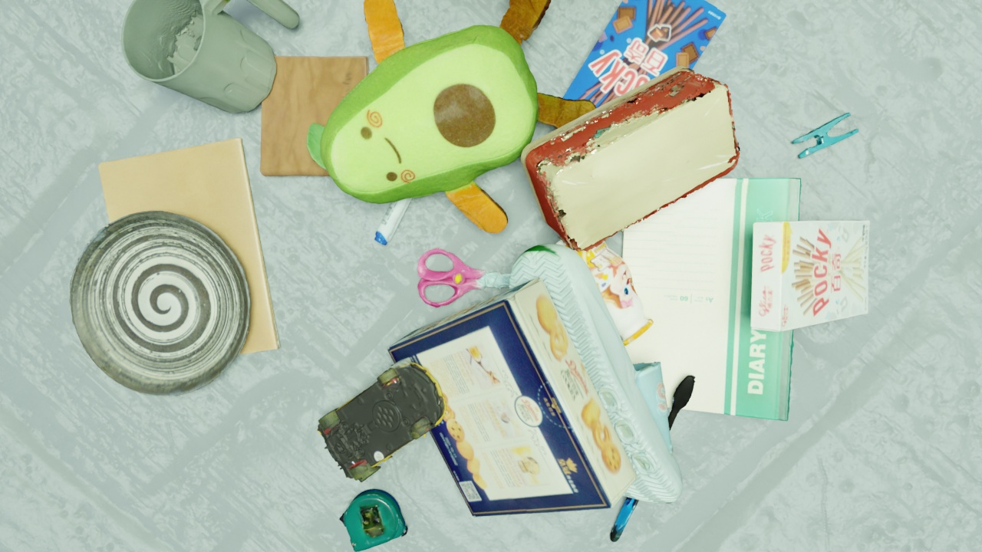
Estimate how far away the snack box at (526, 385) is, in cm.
60.2
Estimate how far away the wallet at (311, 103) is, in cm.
66.2
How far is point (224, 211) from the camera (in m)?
0.684
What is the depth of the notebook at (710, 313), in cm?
62.6
